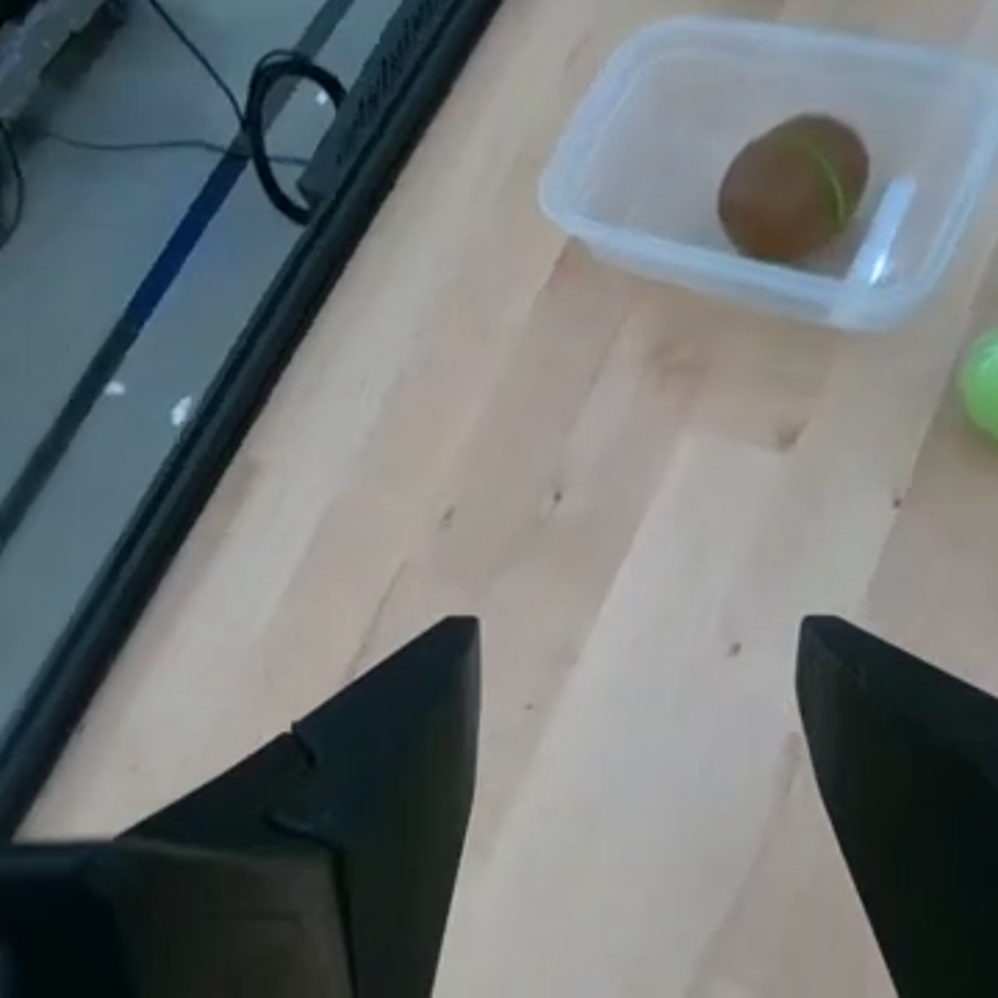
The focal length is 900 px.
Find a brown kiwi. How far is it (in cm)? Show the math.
Pixel: (799, 170)
Edge pixels: (727, 234), (863, 144)
Size in pixels = sqrt((863 - 727)^2 + (234 - 144)^2) = 163 px
True size ≈ 6.6 cm
Depth = focal length * true size / size in pixels = 900 * 6.6 / 163 = 36.4 cm
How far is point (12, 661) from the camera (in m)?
1.478
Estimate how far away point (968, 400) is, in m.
0.330
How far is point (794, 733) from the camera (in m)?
0.328
